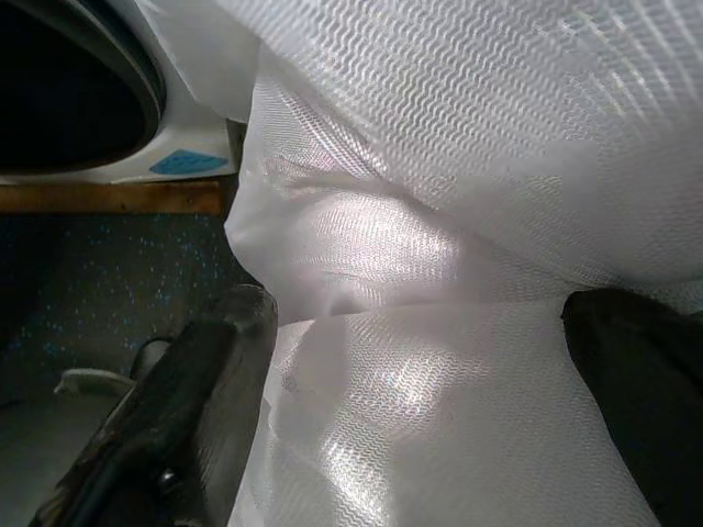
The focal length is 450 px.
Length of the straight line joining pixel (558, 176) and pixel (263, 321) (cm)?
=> Close to 6.0 centimetres.
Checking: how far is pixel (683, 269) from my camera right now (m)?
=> Looks like 0.084 metres.
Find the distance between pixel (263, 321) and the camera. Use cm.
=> 8.6 centimetres or so.
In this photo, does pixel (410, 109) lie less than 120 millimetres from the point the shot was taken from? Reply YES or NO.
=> YES.
